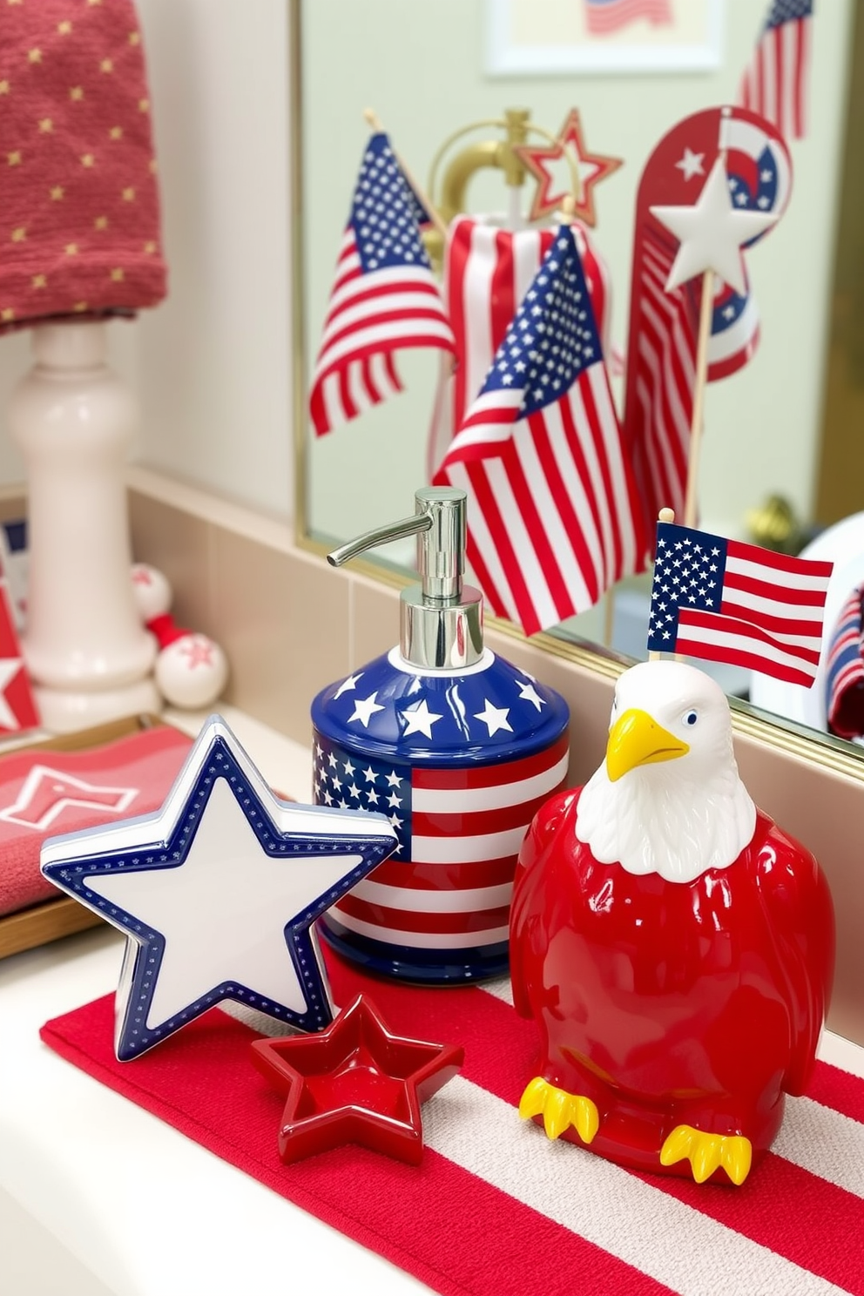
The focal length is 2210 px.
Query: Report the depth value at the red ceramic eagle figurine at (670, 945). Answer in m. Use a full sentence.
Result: Looking through the camera, the red ceramic eagle figurine at (670, 945) is about 0.706 meters away.
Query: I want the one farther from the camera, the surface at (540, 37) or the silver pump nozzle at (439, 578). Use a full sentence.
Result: Between the surface at (540, 37) and the silver pump nozzle at (439, 578), the greater distance from the camera belongs to the surface at (540, 37).
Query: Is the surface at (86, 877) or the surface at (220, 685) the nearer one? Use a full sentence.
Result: In this photo, of the surface at (86, 877) and the surface at (220, 685), the one closer to the camera is the surface at (86, 877).
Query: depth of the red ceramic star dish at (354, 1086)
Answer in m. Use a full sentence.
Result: The z-distance from the camera to the red ceramic star dish at (354, 1086) is 0.752 meters.
